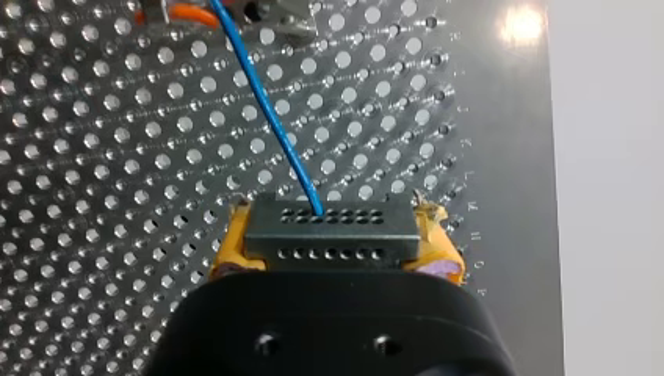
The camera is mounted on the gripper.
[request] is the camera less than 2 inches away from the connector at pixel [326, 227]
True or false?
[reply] false
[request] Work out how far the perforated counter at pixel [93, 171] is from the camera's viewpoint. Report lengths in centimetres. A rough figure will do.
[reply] 30 centimetres
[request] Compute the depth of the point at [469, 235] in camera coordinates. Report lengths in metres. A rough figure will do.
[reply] 0.29 metres
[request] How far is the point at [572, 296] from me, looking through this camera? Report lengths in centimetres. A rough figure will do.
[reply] 31 centimetres
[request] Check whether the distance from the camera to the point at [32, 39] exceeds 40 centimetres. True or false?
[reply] false
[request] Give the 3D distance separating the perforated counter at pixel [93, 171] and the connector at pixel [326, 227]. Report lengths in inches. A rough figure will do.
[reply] 9 inches
